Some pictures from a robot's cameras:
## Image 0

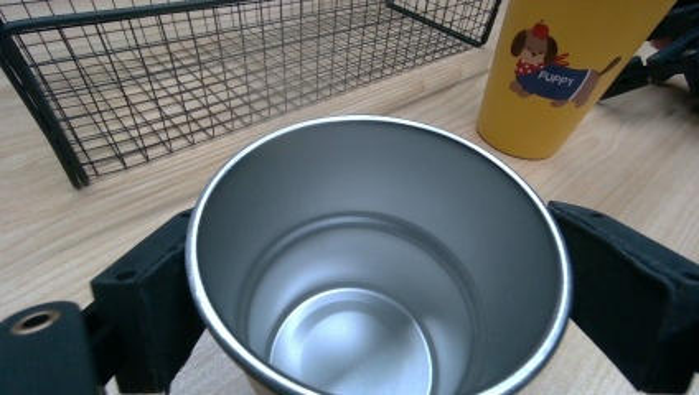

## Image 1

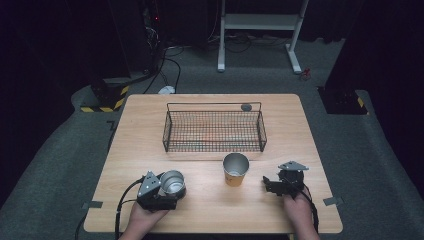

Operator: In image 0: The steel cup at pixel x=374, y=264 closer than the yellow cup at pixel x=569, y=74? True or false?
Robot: True.
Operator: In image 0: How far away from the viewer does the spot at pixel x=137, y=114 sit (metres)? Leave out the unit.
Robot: 0.235
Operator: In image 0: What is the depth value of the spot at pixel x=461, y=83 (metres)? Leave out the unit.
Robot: 0.309
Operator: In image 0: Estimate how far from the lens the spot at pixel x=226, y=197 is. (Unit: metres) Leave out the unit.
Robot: 0.076
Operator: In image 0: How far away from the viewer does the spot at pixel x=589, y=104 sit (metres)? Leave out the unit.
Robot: 0.208
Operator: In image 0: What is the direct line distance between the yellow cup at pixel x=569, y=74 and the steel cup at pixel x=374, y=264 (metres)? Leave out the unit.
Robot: 0.159
